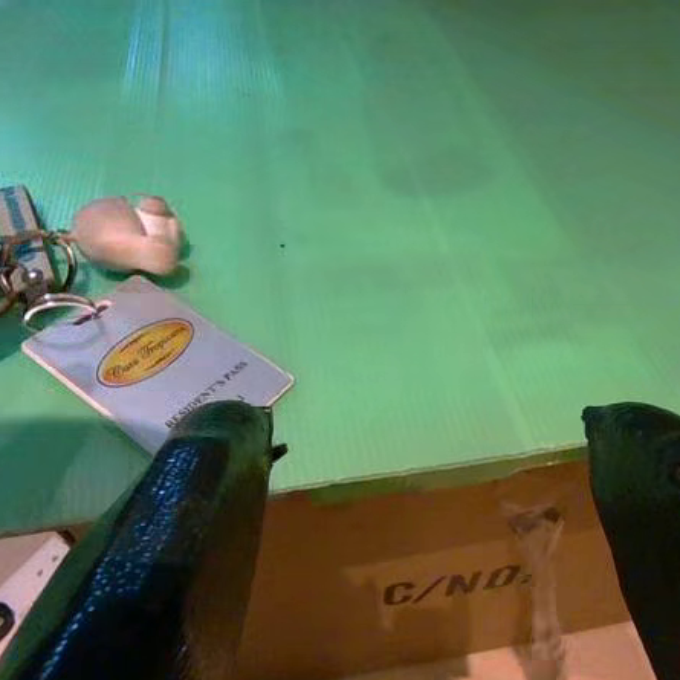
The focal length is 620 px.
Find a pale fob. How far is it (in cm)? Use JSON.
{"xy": [126, 237], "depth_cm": 22.0}
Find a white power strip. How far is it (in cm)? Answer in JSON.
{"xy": [12, 587], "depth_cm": 67.2}
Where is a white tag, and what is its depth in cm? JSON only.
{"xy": [148, 359], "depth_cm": 20.3}
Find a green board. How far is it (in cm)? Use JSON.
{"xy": [488, 217], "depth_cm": 26.9}
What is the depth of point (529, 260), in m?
0.251
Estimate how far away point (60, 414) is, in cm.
18.9
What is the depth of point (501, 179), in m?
0.290
